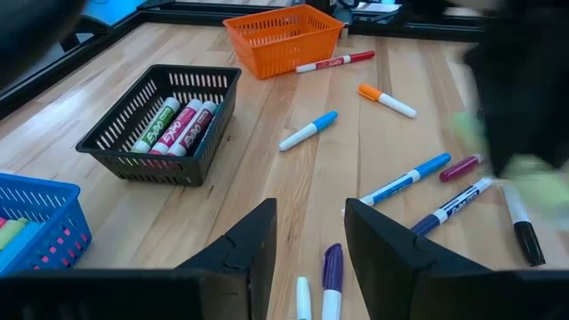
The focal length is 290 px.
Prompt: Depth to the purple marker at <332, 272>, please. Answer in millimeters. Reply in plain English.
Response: The purple marker at <332, 272> sits about 209 millimetres away.

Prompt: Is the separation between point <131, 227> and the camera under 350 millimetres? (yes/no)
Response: yes

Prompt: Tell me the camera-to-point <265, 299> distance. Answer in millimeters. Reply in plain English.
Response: I'd estimate 82 millimetres.

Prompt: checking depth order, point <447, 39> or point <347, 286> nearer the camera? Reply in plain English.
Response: Point <347, 286> is in front.

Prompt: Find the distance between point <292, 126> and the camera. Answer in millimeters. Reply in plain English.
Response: That's 345 millimetres.

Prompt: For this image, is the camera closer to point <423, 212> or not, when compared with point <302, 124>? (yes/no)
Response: yes

